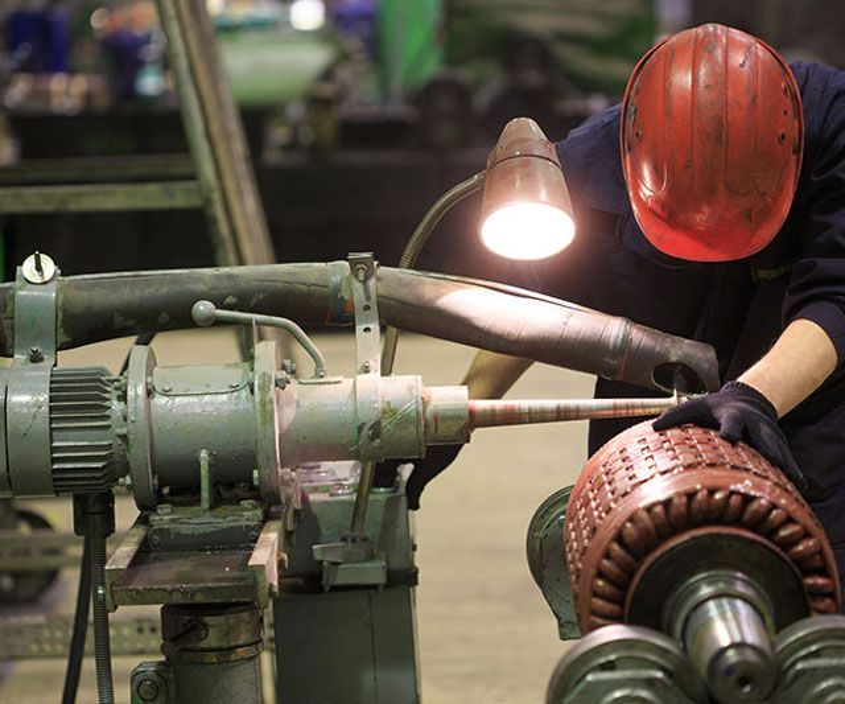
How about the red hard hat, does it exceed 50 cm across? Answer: No
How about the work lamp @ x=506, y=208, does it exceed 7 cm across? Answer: Yes
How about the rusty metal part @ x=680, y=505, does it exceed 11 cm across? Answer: Yes
